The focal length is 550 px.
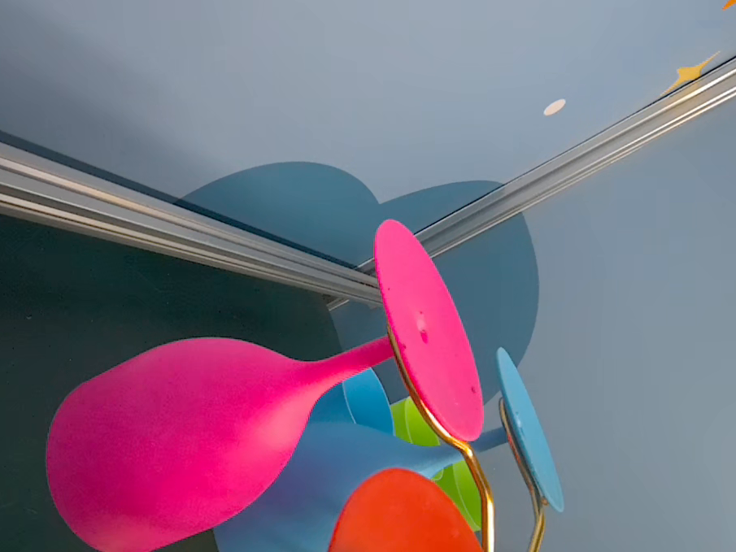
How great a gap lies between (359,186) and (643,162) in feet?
1.298

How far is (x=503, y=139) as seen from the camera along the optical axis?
2.254 ft

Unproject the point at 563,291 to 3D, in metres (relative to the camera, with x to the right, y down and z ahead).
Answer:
(0.269, 0.027, 0.799)

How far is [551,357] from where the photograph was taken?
31.25 inches

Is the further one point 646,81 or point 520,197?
point 520,197

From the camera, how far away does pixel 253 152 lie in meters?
0.508

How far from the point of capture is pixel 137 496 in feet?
0.665

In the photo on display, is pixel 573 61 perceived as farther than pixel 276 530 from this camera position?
Yes

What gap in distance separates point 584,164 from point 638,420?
0.326 m

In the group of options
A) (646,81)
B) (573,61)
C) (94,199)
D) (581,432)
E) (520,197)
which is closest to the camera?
(94,199)

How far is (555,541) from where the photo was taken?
76.1 cm

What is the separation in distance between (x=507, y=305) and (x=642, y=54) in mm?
336

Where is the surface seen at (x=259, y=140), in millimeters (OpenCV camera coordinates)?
(-100, -109, 494)

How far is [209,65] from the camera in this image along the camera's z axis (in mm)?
390

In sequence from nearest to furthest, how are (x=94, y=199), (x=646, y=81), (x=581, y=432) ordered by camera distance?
1. (x=94, y=199)
2. (x=646, y=81)
3. (x=581, y=432)

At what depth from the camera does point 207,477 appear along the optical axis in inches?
7.99

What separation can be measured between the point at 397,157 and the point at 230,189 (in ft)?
0.625

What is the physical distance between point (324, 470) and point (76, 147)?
0.306m

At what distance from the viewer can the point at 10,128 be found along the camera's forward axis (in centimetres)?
36.7

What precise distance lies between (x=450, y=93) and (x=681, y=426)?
0.498m

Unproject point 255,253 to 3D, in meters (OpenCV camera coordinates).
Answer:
(-0.119, -0.018, 0.560)

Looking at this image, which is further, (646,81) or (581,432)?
(581,432)

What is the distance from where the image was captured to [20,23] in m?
0.304
